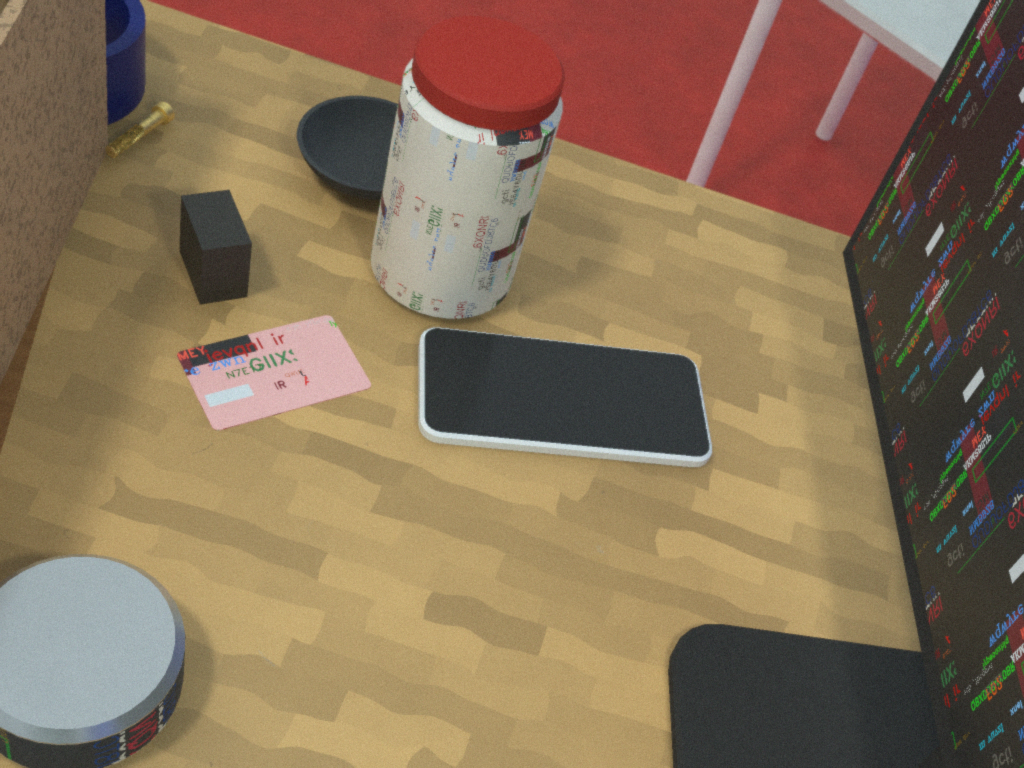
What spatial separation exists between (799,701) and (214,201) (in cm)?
38.5

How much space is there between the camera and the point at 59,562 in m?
0.547

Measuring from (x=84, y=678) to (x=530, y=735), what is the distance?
18.9 cm

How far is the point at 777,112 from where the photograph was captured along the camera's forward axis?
7.440ft

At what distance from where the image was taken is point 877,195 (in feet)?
2.192

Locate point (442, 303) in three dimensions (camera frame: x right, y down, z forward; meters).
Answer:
(-0.037, -0.043, 0.715)

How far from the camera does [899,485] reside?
59.0 cm

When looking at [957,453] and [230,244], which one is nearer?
[957,453]

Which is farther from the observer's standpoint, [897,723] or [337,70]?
[337,70]

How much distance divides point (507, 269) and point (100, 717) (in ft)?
1.055

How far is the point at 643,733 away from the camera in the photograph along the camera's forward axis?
591 mm

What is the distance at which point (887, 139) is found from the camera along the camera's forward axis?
228.4 centimetres

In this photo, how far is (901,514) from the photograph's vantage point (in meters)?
0.583

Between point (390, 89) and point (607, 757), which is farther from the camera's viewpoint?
point (390, 89)

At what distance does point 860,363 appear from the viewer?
0.778 m

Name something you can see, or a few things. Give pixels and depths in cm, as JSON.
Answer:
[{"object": "can", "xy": [86, 661], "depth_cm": 52.1}, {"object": "phone", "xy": [561, 398], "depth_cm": 70.0}]

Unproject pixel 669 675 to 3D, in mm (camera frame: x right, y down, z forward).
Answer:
(72, 134, 609)

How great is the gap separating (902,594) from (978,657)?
0.176 meters
